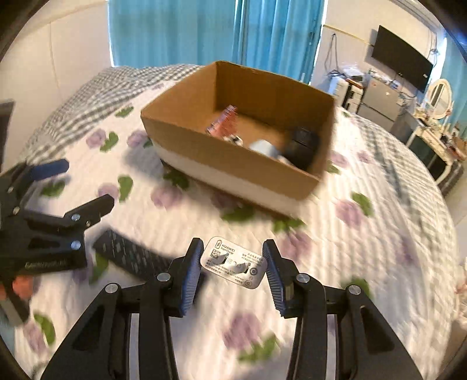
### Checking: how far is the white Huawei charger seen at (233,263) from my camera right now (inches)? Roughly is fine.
That's 4in.

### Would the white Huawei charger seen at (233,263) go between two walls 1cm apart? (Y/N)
N

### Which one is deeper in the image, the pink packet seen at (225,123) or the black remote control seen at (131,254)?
The pink packet, I'd say.

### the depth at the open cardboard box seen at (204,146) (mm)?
Its depth is about 179mm.

